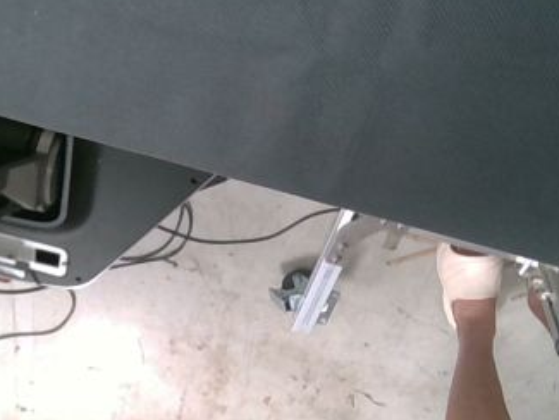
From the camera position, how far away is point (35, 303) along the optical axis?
1.382 metres

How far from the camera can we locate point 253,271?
135.5 centimetres

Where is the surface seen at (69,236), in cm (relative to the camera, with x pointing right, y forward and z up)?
(-28.3, 87.8, -3.5)

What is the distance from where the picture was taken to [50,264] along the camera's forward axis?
904mm

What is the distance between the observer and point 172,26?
0.206m

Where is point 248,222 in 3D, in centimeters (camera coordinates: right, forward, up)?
(-6.2, 129.7, -2.6)

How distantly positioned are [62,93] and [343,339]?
1304 mm

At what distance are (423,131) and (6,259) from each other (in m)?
0.810

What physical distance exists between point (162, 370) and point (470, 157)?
137.4cm

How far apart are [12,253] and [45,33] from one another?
0.761 metres

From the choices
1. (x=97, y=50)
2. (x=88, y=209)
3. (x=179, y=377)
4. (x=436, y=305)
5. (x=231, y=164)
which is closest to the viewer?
(x=97, y=50)

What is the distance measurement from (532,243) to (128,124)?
0.147 meters

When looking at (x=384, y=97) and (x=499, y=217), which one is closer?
(x=384, y=97)

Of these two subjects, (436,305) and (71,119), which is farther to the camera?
(436,305)

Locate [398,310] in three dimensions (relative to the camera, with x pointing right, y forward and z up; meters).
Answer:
(0.250, 1.418, -0.214)

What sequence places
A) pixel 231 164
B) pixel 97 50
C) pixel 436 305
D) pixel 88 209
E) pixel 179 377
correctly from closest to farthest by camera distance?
pixel 97 50 < pixel 231 164 < pixel 88 209 < pixel 436 305 < pixel 179 377

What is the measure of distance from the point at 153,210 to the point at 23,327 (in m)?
0.752

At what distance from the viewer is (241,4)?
0.201 m

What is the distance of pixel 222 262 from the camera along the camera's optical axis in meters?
1.343

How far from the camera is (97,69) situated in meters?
0.213

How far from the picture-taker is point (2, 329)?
143.1 centimetres

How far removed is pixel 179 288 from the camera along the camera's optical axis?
1371 millimetres
